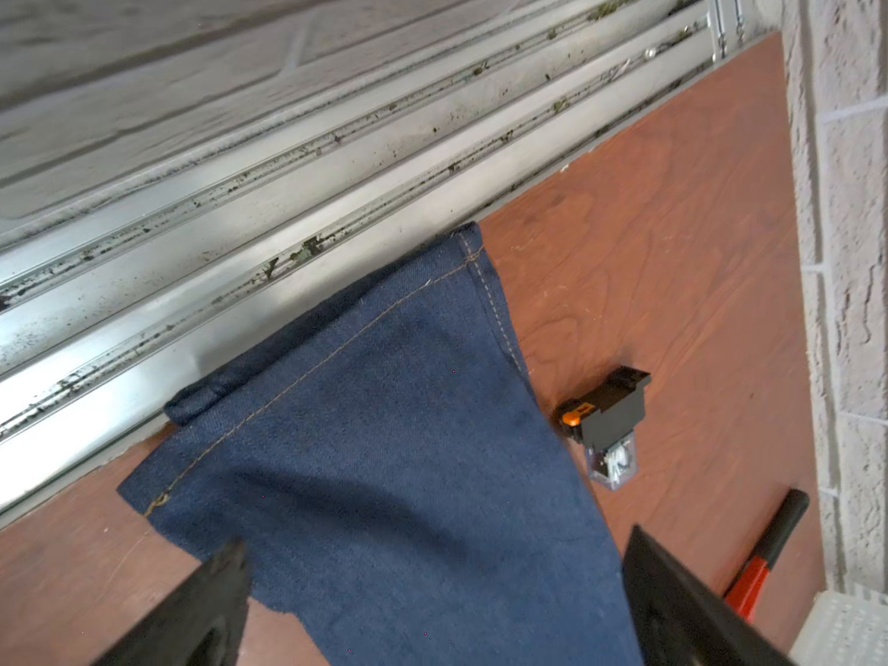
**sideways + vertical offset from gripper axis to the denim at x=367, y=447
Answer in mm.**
The sideways and vertical offset from the gripper's axis to the denim at x=367, y=447 is 32 millimetres to the left and 49 millimetres down.

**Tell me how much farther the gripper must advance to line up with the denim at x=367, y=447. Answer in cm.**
Looks like 8.7 centimetres.

